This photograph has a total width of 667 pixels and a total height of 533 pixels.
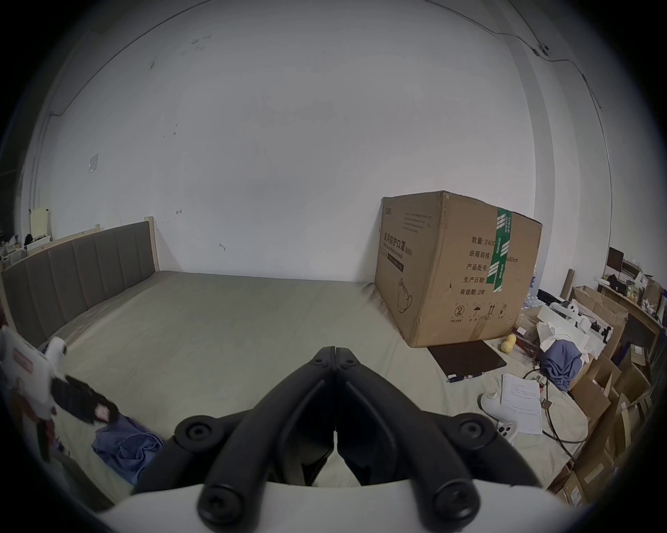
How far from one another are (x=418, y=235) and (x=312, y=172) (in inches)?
26.35

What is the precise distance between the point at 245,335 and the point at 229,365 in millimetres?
146

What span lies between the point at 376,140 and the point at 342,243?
0.619 metres

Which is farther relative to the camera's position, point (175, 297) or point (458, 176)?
point (458, 176)

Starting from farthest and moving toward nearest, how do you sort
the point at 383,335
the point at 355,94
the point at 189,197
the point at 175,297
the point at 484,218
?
the point at 189,197 > the point at 355,94 > the point at 175,297 > the point at 383,335 > the point at 484,218

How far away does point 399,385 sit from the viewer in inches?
16.89

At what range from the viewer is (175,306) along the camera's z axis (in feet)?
2.188

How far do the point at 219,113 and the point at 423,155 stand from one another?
4.104 ft

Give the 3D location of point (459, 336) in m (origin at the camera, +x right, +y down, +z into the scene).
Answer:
(0.450, 0.246, 0.584)

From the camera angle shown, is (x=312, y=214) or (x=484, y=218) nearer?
(x=484, y=218)

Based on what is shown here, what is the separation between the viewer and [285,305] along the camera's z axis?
2.671 feet

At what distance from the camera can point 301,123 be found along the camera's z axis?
2.909ft

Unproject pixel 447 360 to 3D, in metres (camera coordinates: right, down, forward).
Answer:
(0.362, 0.295, 0.512)

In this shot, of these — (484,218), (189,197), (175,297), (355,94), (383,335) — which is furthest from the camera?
(189,197)

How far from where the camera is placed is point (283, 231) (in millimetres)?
1062

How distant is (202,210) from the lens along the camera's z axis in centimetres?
99.1

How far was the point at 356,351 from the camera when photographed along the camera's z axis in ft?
1.855

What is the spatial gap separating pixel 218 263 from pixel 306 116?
39.78 inches

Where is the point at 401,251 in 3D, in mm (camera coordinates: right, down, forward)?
(272, -63, 754)

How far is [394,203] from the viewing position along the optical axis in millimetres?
855

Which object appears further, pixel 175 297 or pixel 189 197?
pixel 189 197

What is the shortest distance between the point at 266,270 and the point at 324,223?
0.434 meters

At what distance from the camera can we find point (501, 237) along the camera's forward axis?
48.4 centimetres
